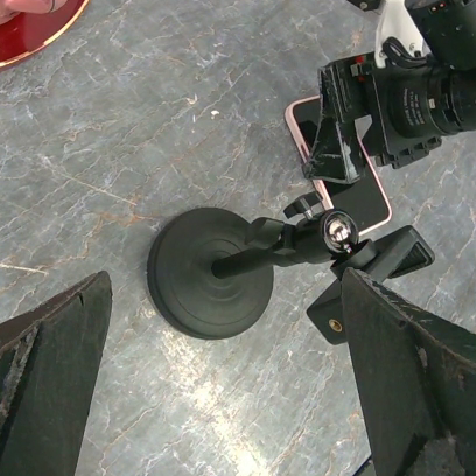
Operator: Give the pixel coordinates of a black stand.
Robot: (214, 281)
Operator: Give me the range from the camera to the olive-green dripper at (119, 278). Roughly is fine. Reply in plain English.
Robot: I don't see any olive-green dripper in this image.
